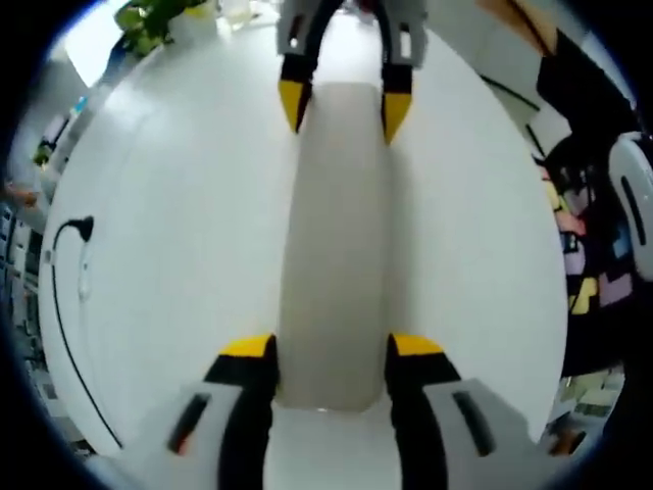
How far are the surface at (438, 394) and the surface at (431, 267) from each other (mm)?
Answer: About 92 mm
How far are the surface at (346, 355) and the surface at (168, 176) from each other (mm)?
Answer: About 217 mm
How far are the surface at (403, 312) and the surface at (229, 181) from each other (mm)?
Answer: About 160 mm
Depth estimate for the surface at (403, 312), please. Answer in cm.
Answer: About 12.4 cm
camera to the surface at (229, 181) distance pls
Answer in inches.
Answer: About 6.0 in
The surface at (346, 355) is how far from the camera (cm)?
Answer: About 9.1 cm
